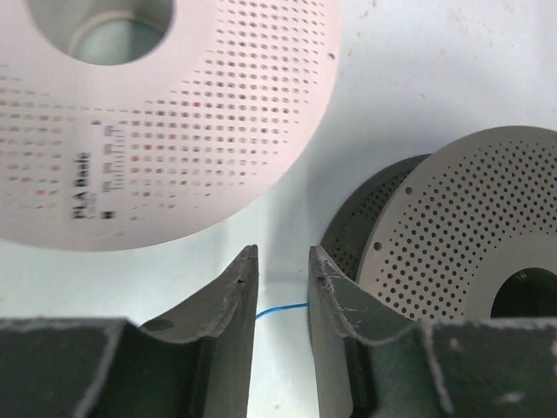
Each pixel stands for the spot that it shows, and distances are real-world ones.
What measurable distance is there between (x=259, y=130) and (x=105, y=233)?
71mm

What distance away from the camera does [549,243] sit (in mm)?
184

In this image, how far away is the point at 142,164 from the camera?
0.470ft

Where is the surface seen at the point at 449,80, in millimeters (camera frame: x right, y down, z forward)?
(120, -90, 257)

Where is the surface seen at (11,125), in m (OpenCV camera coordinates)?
(-0.095, -0.029, 0.134)

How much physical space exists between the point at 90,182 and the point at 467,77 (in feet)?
0.826

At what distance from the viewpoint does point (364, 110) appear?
9.48 inches

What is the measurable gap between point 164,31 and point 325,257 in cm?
16.3

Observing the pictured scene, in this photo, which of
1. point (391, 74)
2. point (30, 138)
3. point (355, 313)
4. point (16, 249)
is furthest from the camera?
point (391, 74)

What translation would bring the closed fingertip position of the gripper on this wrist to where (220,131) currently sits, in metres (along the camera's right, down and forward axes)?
(-0.025, -0.050, 0.002)

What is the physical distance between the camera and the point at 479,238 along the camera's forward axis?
0.575 ft

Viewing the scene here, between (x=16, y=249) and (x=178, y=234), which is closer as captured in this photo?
(x=178, y=234)

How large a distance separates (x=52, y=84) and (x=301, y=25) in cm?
10.2

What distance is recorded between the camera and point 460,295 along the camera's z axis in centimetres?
17.1

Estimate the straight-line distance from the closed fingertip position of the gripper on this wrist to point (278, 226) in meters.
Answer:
0.074

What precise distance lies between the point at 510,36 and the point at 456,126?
89 mm

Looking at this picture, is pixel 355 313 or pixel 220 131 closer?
pixel 355 313

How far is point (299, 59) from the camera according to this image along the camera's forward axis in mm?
162

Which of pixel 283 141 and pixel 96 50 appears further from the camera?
pixel 96 50

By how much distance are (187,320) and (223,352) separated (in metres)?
0.017

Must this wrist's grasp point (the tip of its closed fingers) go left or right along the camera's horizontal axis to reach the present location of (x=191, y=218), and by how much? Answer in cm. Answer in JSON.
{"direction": "left", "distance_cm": 3.6}

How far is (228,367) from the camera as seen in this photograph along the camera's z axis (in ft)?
0.224

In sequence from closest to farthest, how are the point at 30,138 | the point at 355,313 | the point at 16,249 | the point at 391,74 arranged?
the point at 355,313 < the point at 30,138 < the point at 16,249 < the point at 391,74

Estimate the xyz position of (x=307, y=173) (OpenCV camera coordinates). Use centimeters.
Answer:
(1.8, -2.2, 22.9)

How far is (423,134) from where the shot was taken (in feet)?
0.818

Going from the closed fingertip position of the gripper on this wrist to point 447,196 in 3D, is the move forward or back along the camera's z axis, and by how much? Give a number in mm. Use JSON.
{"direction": "forward", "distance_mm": 24}

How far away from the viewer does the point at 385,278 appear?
163 millimetres
